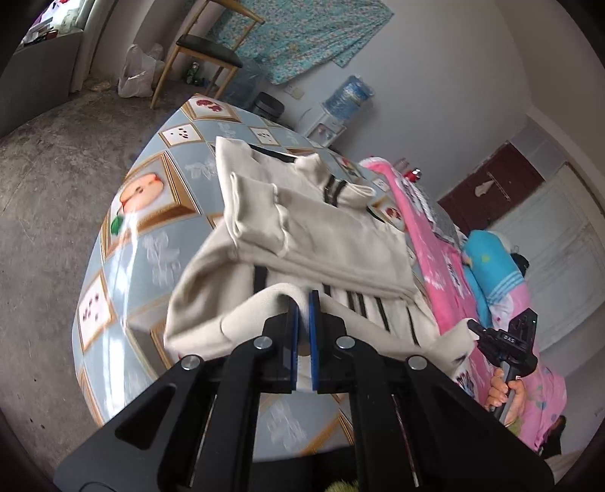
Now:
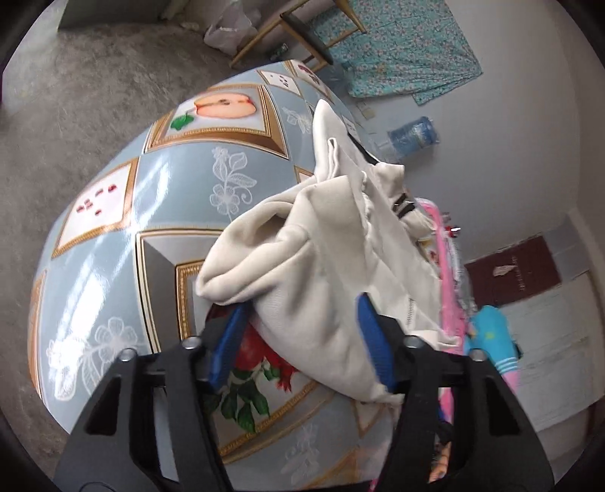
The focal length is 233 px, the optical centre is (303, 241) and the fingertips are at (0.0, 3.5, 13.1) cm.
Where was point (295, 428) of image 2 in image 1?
[268, 407]
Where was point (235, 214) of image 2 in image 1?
[172, 283]
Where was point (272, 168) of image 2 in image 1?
[189, 230]
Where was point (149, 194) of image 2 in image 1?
[118, 294]
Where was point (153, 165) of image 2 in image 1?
[112, 272]
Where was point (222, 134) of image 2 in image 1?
[145, 225]
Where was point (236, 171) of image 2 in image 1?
[162, 251]
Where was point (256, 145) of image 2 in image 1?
[171, 219]
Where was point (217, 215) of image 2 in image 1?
[161, 288]
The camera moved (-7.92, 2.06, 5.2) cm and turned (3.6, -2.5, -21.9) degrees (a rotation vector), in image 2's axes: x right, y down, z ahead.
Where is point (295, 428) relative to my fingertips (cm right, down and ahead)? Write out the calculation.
Match in image 1: (268, 407)
Lens distortion: too large to triangulate
Depth ≈ 11.6 cm
Right of the camera ≈ -0.6 cm
Down from the camera ≈ 12.2 cm
From the fingertips = (right, down, depth) - fingertips = (-0.6, 12.2, 11.6) - (0.0, 3.5, 13.1) = (-0.6, 8.7, -1.5) cm
Between the fingers? no
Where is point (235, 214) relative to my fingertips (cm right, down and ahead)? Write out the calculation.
Match in image 1: (172, 283)
Lens distortion: too large to triangulate
Depth ≈ 14.2 cm
Right of the camera ≈ -4.3 cm
Down from the camera ≈ -1.7 cm
From the fingertips = (right, down, depth) - fingertips = (-4.3, -1.7, 14.2) - (0.0, 3.5, 13.1) = (-4.3, -5.2, 1.1) cm
Between the fingers? no
